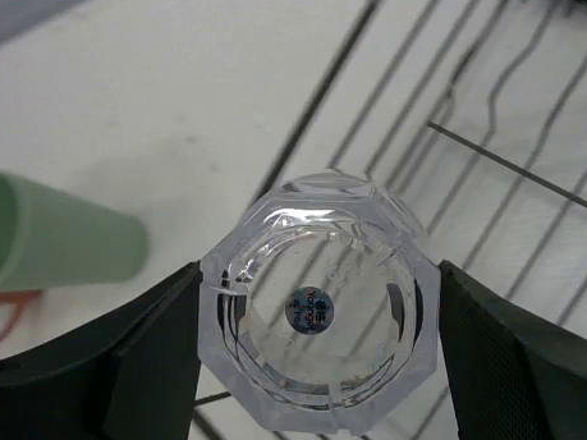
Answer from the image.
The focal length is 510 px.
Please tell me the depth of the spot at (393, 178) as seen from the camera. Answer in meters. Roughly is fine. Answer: 0.35 m
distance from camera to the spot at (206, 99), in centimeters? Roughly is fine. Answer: 45 cm
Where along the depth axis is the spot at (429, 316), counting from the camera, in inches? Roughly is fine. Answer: 5 in
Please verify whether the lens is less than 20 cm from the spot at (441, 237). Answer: Nope
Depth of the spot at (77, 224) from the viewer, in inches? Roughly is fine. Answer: 15 in
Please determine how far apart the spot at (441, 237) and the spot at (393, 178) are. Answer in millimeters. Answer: 56 mm
